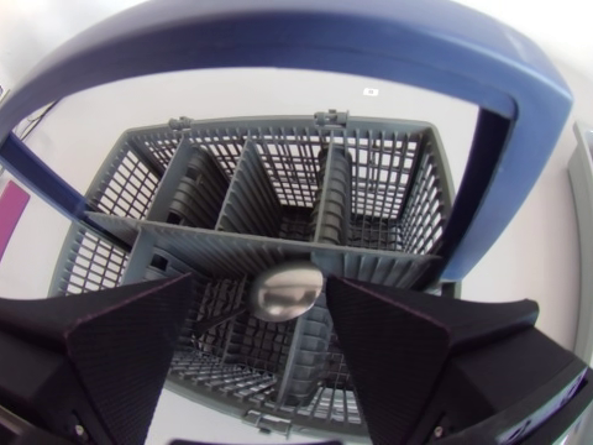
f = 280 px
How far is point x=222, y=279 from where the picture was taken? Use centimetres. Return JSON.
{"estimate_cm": 22.8}

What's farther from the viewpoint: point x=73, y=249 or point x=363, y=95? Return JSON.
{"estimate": "point x=363, y=95"}

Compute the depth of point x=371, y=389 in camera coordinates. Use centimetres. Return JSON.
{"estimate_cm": 7.6}

